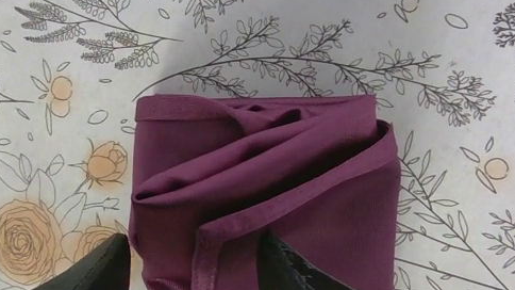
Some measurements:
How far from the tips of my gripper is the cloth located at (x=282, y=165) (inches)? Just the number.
1.5

